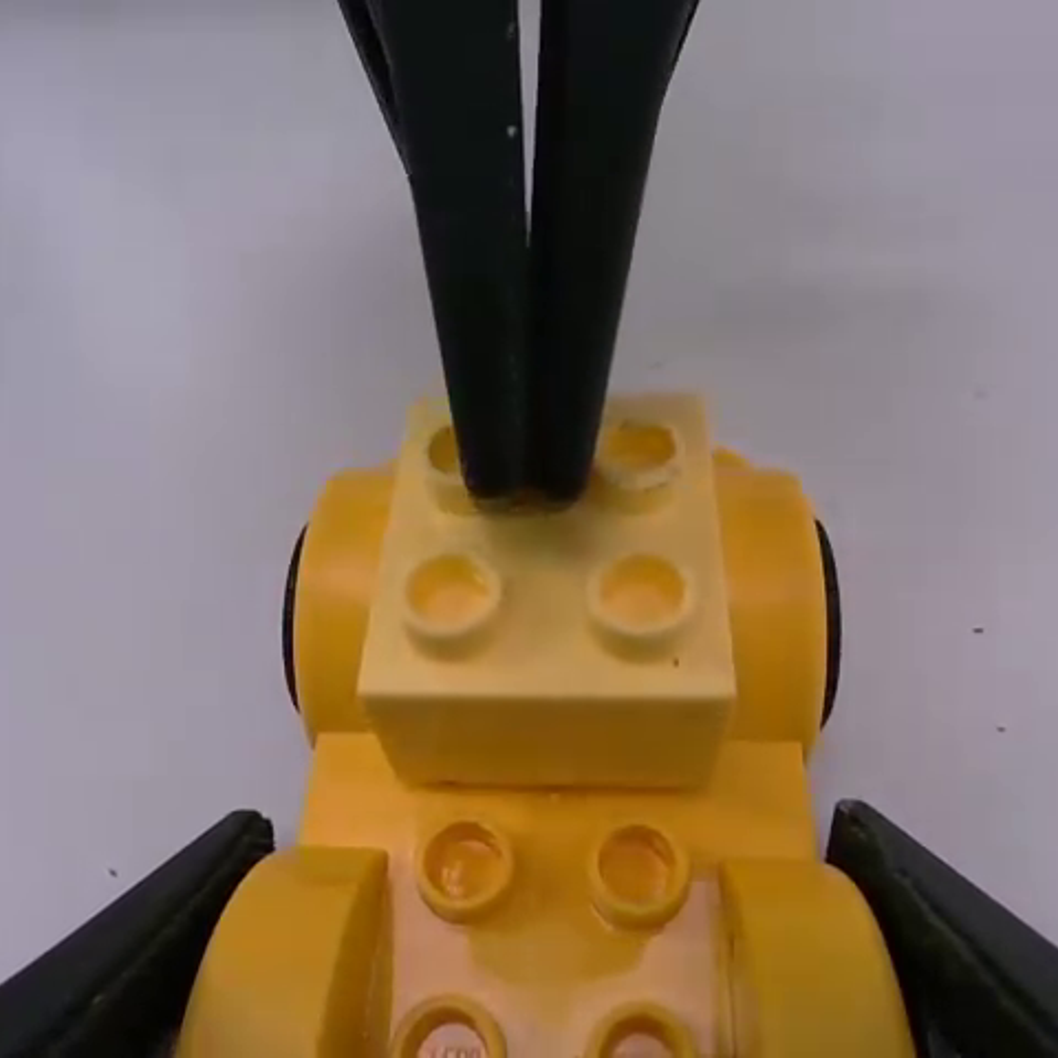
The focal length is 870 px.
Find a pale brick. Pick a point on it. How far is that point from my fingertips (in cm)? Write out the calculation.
Where the fingertips would meet: pixel (546, 856), depth ≈ 9.5 cm
Pale brick: pixel (549, 702), depth ≈ 7.1 cm
Ahead = object depth − fingertip depth = 7.1 − 9.5 = -2.4 cm
Right of the fingertips ≈ 0.0 cm
Down from the fingertips ≈ -2.2 cm
Distance = √(ahead² + right² + down²) = √((-2.4)² + 0.0² + (-2.2)²) = 3.3 cm
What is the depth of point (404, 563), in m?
0.078
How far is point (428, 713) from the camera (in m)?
0.073
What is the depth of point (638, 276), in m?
0.168
